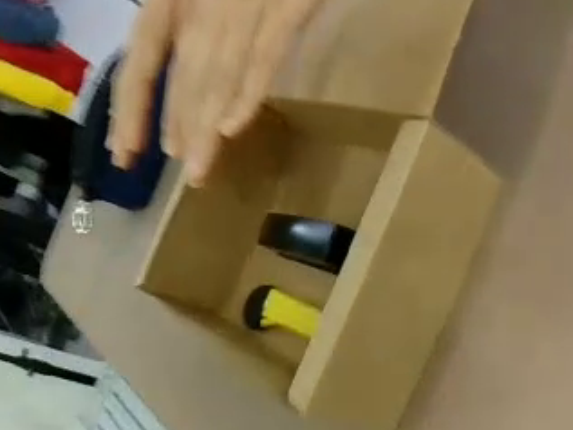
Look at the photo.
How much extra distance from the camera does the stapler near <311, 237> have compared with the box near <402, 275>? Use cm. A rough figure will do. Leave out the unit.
9
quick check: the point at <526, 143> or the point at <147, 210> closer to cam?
point at <526, 143>
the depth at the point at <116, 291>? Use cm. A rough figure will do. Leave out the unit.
74
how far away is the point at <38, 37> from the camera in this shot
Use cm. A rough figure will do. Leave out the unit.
177
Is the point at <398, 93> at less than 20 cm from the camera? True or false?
False
